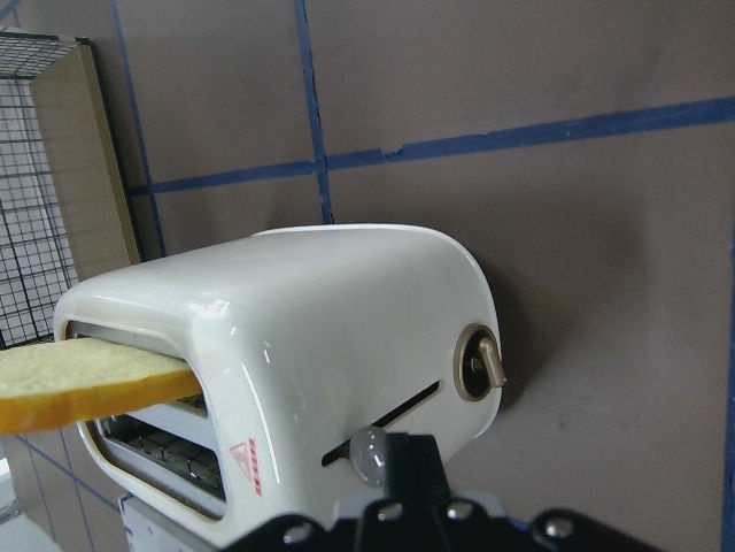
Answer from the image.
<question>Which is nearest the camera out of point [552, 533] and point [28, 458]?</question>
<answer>point [552, 533]</answer>
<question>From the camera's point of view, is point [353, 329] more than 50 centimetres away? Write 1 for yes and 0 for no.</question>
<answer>0</answer>
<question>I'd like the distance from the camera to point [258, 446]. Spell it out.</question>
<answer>twenty centimetres</answer>
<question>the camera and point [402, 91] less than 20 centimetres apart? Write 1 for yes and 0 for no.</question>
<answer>0</answer>
